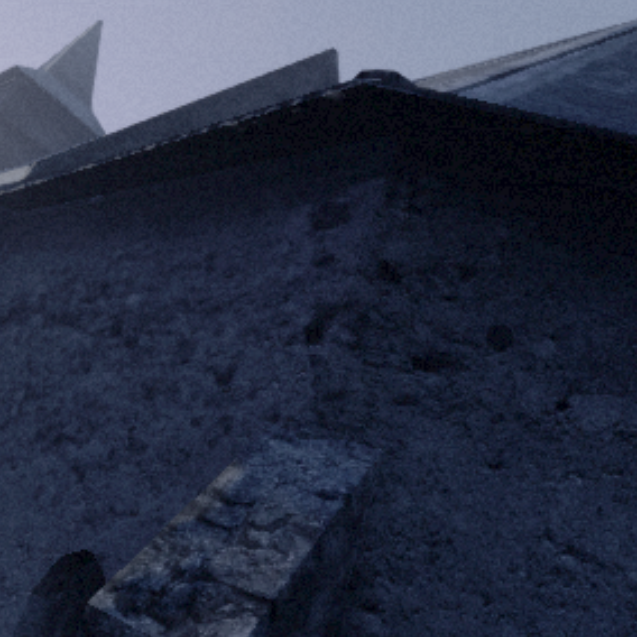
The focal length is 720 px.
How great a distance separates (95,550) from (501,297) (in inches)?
122

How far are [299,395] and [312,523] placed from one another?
3.26ft

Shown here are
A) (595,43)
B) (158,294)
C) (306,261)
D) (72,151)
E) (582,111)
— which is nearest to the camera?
(306,261)

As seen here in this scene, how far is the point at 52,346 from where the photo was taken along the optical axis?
6.55 m

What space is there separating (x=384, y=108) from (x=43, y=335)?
4.09m

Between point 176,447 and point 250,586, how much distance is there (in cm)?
183

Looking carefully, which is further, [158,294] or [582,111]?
[158,294]

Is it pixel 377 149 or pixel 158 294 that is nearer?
pixel 377 149

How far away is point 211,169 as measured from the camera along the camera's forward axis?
6.21 m

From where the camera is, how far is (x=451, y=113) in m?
4.37

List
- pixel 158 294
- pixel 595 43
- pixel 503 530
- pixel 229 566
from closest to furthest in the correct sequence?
pixel 229 566 < pixel 503 530 < pixel 158 294 < pixel 595 43

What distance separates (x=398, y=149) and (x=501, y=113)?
877mm

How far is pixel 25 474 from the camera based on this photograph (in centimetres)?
579

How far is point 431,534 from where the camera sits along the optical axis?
4.09m

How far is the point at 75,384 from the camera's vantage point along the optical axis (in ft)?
19.6

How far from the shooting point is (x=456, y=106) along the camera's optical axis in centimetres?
425

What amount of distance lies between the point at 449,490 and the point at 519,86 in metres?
3.28

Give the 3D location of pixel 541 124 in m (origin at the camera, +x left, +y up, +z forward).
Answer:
(-1.24, 1.12, 4.20)

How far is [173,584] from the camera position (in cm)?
316

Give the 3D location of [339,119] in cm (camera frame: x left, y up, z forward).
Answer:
(-13, 137, 484)

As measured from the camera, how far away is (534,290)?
15.0 feet

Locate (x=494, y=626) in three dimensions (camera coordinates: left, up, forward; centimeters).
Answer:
(-83, -149, 396)

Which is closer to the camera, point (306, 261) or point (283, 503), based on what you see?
point (283, 503)
